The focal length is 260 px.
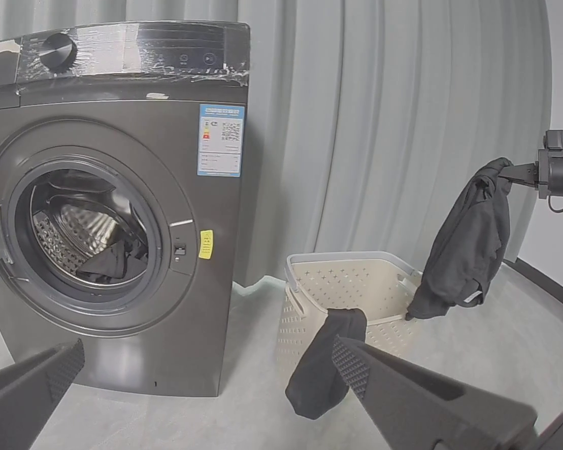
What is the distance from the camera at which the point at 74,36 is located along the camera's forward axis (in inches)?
10.11

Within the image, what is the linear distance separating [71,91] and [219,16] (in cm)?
67.0

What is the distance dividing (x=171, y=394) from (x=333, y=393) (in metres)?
0.416

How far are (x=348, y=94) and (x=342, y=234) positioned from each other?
1.877 ft

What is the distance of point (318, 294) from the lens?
2.725 feet

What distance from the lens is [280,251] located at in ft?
3.918

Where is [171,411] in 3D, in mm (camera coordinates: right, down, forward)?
(-255, 499, 567)

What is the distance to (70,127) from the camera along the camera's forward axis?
0.313 metres

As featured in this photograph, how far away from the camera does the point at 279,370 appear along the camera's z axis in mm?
771

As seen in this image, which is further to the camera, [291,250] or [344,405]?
[291,250]

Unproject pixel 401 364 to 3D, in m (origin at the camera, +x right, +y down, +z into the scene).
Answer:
(0.042, 0.046, 0.083)

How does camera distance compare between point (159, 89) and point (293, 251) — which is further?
point (293, 251)

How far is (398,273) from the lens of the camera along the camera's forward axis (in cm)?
83.7

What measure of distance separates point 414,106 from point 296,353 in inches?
41.22

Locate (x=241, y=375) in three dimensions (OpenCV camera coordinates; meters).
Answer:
(-0.099, 0.454, 0.736)

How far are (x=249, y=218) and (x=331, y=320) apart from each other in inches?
23.26

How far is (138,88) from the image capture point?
31.6 centimetres

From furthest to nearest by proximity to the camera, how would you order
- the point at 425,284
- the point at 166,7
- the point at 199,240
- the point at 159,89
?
the point at 166,7, the point at 425,284, the point at 199,240, the point at 159,89

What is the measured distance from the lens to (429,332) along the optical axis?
1.048 m

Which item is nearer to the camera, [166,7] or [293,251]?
[166,7]

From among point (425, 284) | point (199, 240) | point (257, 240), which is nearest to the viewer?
point (199, 240)

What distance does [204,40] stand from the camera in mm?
319

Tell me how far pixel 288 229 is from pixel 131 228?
0.667 metres
